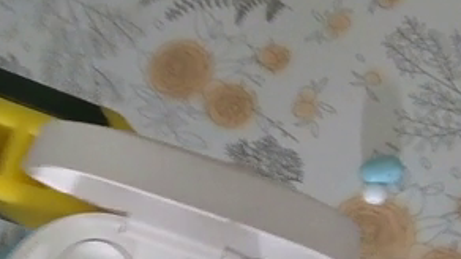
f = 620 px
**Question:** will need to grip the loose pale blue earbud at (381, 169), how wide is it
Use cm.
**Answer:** About 2.1 cm.

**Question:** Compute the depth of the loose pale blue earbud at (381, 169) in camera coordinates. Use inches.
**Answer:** About 12.4 in.

